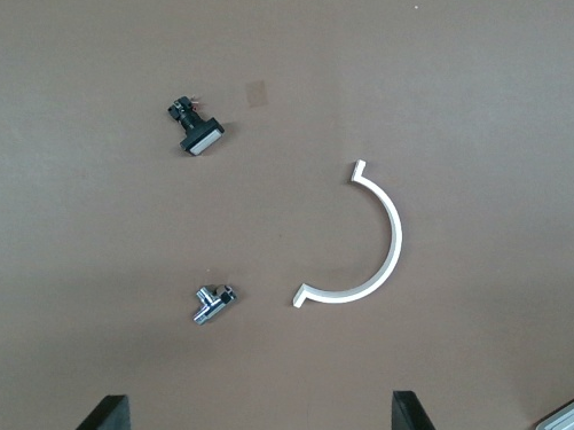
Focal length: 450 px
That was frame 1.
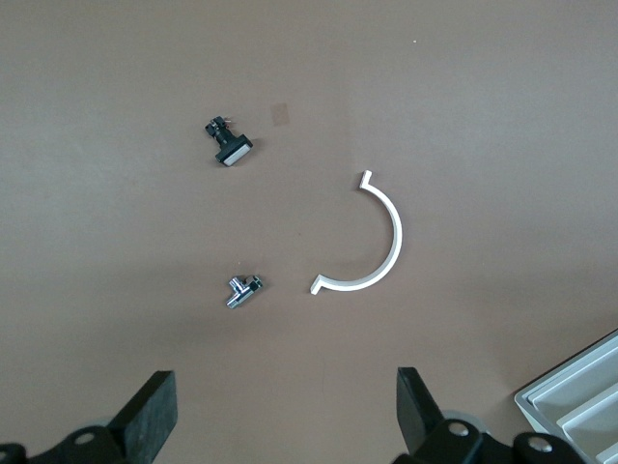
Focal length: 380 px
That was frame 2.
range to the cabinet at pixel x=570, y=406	54.7 centimetres
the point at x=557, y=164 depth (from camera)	54.4 centimetres
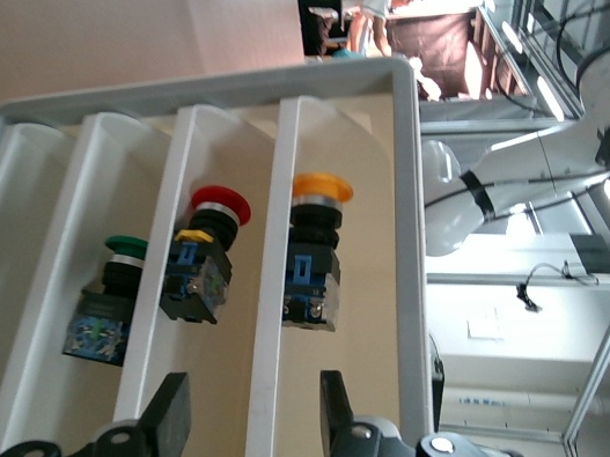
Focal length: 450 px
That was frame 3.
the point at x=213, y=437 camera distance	22.5 centimetres
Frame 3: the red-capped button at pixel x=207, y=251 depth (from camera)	24.0 centimetres
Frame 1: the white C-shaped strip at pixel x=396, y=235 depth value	54.0 centimetres
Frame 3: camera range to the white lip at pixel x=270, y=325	20.7 centimetres
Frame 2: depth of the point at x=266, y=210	55.0 centimetres
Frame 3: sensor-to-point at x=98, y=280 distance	28.5 centimetres
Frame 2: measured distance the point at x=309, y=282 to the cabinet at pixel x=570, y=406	42.6 centimetres
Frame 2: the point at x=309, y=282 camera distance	56.3 centimetres
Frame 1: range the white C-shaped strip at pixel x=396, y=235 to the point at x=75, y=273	40.4 centimetres
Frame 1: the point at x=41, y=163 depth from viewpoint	54.7 centimetres
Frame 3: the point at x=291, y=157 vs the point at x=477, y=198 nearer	The point at x=291, y=157
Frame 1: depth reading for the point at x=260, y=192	55.0 centimetres
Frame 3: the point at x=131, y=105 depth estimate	28.4 centimetres
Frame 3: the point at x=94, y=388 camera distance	26.3 centimetres
